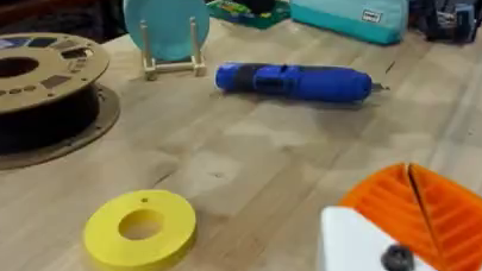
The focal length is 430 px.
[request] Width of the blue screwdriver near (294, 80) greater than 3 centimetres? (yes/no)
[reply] Yes.
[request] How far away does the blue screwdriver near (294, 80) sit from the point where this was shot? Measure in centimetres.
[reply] 55.6 centimetres.
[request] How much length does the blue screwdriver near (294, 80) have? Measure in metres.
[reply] 0.208 metres.
